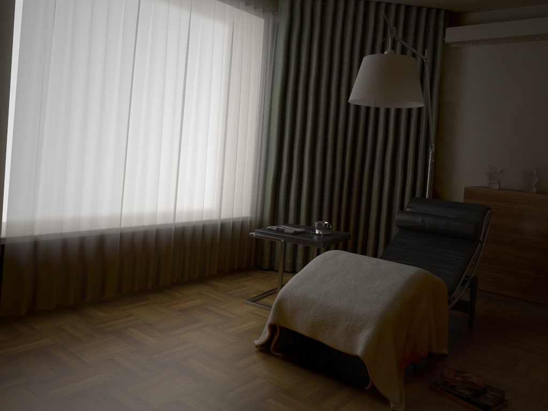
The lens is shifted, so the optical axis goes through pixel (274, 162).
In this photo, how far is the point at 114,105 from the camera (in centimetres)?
308

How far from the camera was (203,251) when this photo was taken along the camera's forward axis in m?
3.77

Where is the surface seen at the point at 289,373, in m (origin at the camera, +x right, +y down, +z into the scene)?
(0.08, 1.02, 2.30)

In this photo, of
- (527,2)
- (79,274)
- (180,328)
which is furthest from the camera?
(527,2)

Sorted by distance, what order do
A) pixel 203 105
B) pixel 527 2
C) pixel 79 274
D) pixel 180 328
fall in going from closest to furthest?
pixel 180 328
pixel 79 274
pixel 203 105
pixel 527 2

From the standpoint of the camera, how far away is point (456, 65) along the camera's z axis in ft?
14.5

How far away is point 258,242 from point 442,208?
5.39ft

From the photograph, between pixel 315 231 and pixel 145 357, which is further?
pixel 315 231

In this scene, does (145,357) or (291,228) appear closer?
(145,357)

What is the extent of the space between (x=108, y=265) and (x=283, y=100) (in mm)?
2034

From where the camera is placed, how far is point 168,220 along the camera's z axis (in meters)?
3.43

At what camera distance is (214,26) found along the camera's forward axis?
368 centimetres

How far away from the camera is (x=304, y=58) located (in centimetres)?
415

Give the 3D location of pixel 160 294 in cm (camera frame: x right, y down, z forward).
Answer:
(-80, 93, 336)

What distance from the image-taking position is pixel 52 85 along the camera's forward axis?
275 centimetres

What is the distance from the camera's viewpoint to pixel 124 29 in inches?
120

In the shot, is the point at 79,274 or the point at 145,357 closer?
the point at 145,357

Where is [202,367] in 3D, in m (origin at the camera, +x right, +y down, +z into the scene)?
(-0.35, 0.99, 2.30)

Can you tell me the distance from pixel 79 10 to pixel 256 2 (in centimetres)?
171

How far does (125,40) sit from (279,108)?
152 centimetres

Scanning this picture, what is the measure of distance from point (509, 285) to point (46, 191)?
3388 mm

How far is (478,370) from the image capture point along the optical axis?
8.17ft

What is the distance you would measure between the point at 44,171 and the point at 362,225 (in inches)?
107
